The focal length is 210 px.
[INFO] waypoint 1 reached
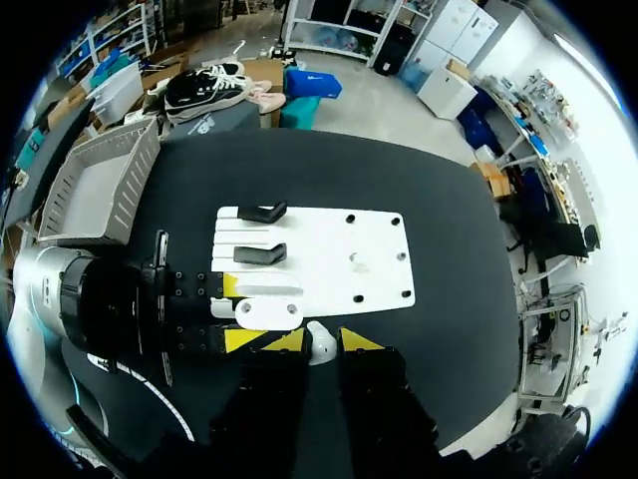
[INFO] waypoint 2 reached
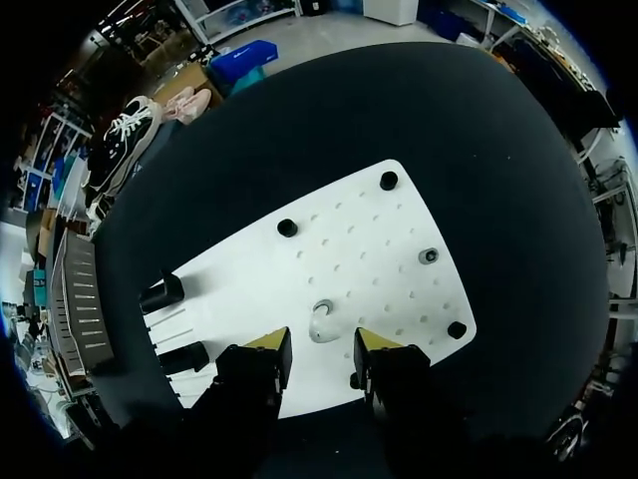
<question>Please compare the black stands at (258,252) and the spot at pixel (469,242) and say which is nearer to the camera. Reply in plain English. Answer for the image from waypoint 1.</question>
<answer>In the depth comparison of the black stands at (258,252) and the spot at pixel (469,242), the closer one is the black stands at (258,252).</answer>
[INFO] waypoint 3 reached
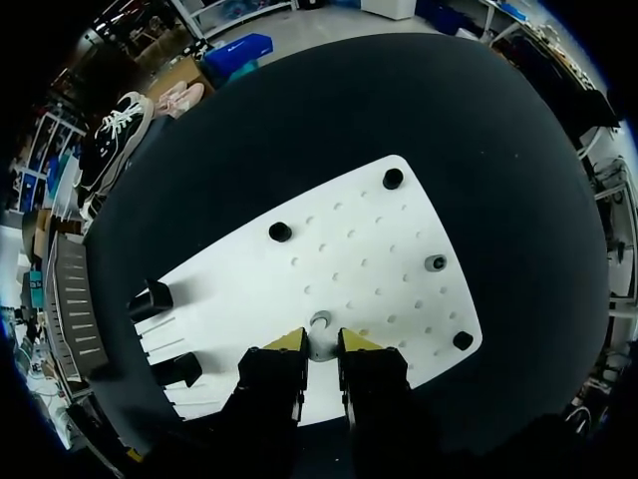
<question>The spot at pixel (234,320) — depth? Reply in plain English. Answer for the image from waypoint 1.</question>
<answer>The spot at pixel (234,320) is at a depth of 9.7 inches.</answer>
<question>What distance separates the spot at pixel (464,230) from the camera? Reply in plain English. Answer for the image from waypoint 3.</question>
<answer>The range from the camera to the spot at pixel (464,230) is 5.1 inches.</answer>
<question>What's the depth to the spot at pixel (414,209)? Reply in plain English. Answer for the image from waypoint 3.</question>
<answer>The spot at pixel (414,209) lies at roughly 5.1 inches from the camera.</answer>
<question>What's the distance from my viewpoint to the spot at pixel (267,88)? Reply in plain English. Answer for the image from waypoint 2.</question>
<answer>By my estimate, the spot at pixel (267,88) is 7.4 inches from the camera.</answer>
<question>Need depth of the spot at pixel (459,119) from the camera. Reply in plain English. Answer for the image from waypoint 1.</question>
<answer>The spot at pixel (459,119) appears at a camera distance of 80.2 inches.</answer>
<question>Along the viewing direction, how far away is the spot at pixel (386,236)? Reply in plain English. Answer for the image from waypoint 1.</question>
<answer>The distance from the camera to the spot at pixel (386,236) comes out to 12.9 inches.</answer>
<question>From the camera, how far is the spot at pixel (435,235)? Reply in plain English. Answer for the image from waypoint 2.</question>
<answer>The distance between the lens and the spot at pixel (435,235) is 5.5 inches.</answer>
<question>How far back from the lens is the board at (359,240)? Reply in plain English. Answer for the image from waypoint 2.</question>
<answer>The board at (359,240) lies at roughly 5.7 inches from the camera.</answer>
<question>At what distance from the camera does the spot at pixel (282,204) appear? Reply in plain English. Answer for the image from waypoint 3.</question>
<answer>The distance between the lens and the spot at pixel (282,204) is 5.5 inches.</answer>
